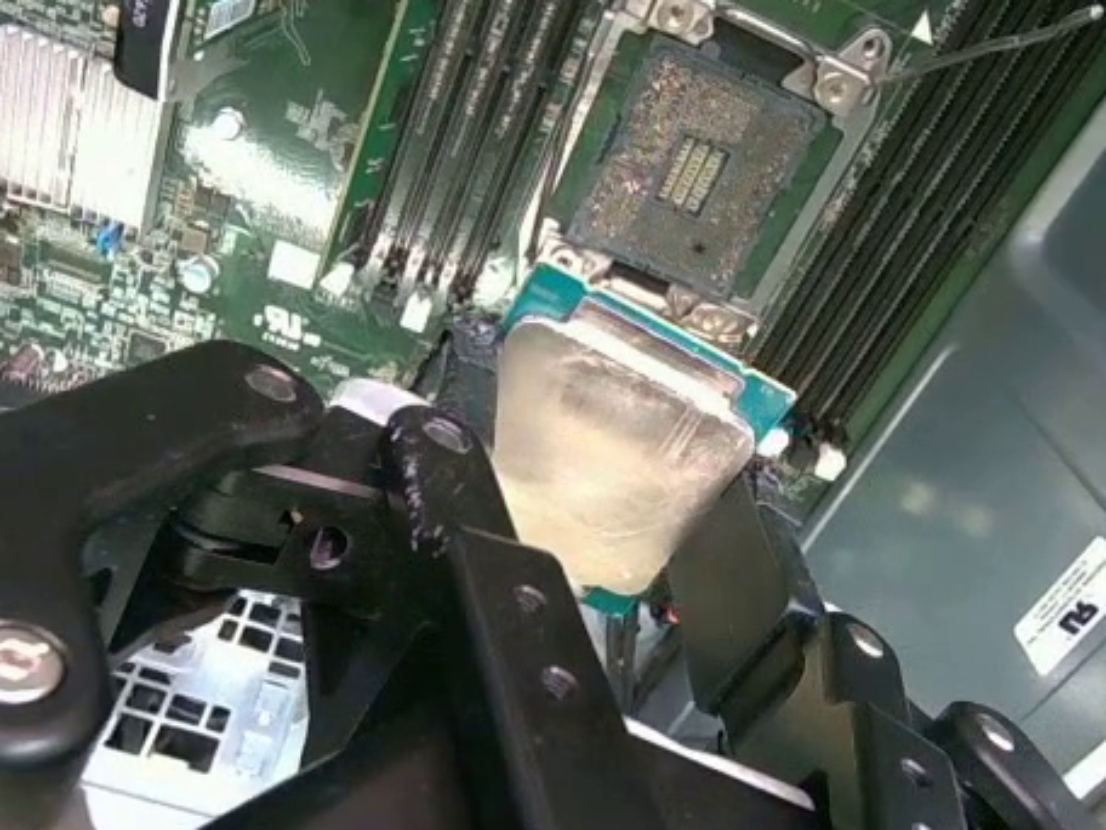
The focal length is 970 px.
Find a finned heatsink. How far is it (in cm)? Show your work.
Location: (71, 141)
Edges: (52, 206), (87, 57)
Span in the image = sqrt((87 - 52)**2 + (206 - 57)**2) = 153 px
Actual span ~ 4.1 cm
Depth = focal length * actual span / span in the image = 970 * 4.1 / 153 = 26.0 cm
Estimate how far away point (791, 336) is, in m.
0.29
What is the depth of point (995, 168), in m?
0.26
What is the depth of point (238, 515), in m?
0.10
